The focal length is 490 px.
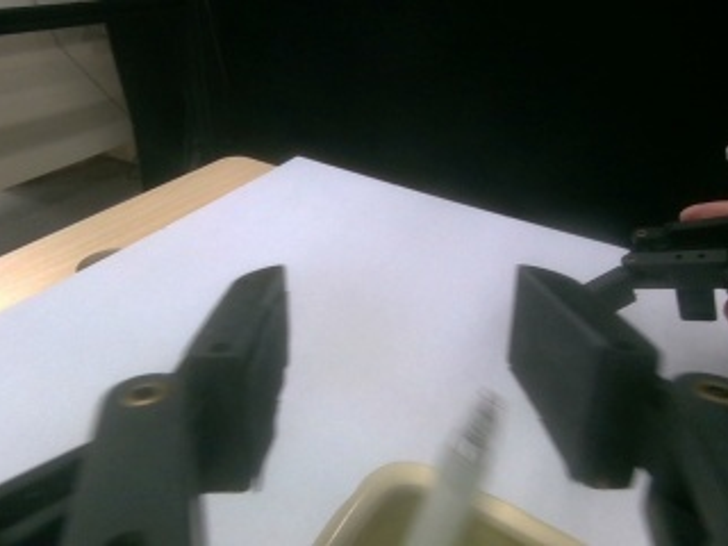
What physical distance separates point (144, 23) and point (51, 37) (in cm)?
28.3

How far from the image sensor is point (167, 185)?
538 millimetres

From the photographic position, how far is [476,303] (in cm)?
36.9

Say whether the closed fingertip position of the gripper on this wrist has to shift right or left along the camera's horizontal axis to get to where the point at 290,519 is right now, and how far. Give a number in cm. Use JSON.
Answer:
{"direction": "left", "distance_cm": 4.2}

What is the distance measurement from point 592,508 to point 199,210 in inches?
15.14

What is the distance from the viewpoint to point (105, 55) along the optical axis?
4.816 ft

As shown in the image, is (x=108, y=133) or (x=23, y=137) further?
(x=108, y=133)

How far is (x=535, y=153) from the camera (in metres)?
0.792

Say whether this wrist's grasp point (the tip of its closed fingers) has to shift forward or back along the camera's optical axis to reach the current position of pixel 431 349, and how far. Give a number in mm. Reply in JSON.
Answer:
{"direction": "forward", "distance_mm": 213}

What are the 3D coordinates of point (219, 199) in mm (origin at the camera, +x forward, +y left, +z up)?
(480, 142, 73)

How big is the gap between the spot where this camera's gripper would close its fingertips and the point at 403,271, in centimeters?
28.6

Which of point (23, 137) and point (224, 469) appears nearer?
point (224, 469)

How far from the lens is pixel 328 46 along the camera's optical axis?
0.978 m

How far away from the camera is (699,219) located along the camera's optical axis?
280mm

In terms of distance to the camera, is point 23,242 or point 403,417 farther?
point 23,242

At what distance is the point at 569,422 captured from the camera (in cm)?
8.0

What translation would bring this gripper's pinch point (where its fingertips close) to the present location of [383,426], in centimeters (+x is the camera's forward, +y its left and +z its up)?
(15.9, -0.3, -7.8)

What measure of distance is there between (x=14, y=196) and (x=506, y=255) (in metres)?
1.929

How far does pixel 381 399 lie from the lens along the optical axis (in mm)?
288

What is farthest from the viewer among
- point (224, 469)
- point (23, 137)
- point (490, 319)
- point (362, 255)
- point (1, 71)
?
point (23, 137)

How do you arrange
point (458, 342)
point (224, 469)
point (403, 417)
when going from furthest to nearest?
point (458, 342) → point (403, 417) → point (224, 469)

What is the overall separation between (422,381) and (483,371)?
1.62 inches

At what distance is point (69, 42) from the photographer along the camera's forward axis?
1.355 meters

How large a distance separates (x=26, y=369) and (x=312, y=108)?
890 millimetres

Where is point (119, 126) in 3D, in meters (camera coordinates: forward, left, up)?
(1.595, 0.808, 0.485)

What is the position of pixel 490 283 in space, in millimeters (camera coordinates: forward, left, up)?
(392, -99, -8)

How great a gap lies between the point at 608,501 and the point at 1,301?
424 mm
